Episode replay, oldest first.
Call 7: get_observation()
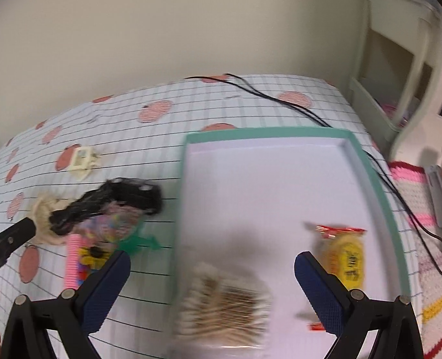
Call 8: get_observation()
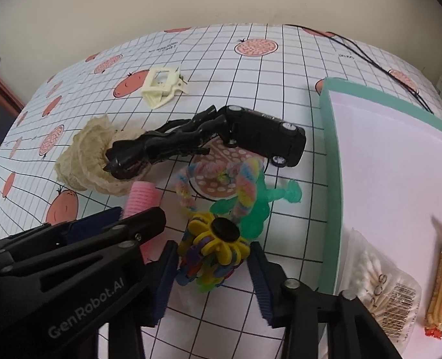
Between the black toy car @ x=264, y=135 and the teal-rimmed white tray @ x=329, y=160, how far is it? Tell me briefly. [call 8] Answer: I get 5.4 cm.
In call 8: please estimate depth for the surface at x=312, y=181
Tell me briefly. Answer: About 14.1 cm from the camera.
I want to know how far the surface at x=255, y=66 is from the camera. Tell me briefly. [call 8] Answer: Close to 21.9 cm.
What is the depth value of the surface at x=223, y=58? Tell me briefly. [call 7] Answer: Maybe 39.5 cm.
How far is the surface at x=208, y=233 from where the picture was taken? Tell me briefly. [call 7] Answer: About 18.9 cm from the camera.
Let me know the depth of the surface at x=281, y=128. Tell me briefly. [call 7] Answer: Looks like 23.3 cm.
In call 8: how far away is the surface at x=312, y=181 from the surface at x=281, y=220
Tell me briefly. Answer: Somewhere around 4.0 cm.
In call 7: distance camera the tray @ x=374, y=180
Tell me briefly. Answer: About 18.3 cm from the camera.
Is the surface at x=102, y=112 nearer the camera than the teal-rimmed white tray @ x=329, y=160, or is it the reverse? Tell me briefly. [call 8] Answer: That would be the teal-rimmed white tray @ x=329, y=160.
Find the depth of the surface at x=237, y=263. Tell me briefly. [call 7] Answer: Somewhere near 16.9 cm.
